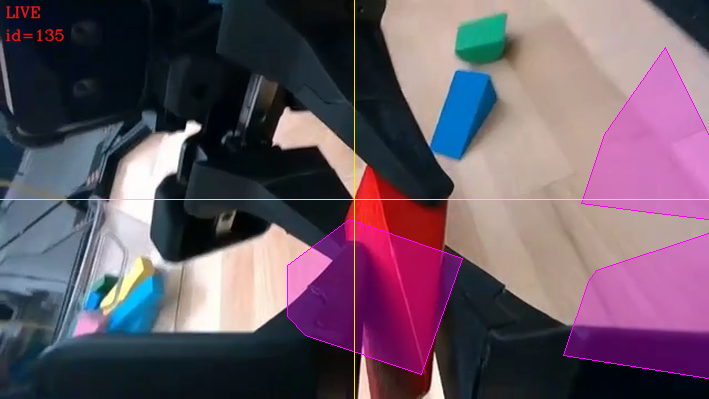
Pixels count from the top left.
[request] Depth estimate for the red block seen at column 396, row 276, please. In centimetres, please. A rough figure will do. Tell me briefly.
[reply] Its depth is about 9 cm.
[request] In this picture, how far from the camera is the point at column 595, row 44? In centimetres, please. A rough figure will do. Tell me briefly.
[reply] Estimated at 25 cm.
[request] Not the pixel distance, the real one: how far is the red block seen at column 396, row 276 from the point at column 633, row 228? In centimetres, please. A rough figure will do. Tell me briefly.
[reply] I get 18 cm.
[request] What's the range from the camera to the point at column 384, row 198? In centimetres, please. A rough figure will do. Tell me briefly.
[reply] Roughly 10 cm from the viewpoint.
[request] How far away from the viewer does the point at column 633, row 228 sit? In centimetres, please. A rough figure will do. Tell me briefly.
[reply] The depth is 20 cm.
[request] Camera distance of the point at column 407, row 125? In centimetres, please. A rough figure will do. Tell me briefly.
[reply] The depth is 11 cm.
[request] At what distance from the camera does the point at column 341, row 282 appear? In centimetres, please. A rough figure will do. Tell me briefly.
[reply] The point at column 341, row 282 sits about 8 cm away.
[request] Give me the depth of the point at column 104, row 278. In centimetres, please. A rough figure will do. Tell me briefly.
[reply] It's 46 cm away.
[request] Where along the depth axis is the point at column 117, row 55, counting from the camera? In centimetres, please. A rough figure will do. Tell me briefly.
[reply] That's 12 cm.
